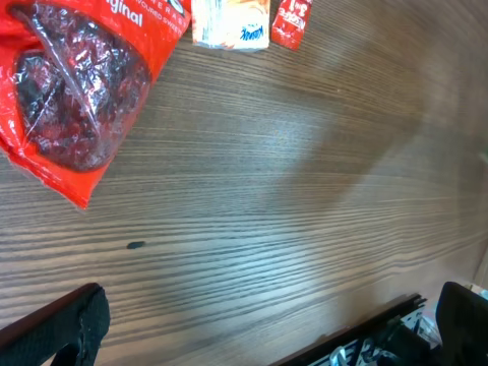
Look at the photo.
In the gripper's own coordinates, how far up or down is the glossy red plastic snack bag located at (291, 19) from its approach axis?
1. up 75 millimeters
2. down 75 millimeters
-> 1
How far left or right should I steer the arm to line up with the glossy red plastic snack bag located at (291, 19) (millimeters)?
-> Right 15 millimeters
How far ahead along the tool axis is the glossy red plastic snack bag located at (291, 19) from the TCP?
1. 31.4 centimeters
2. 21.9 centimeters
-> 2
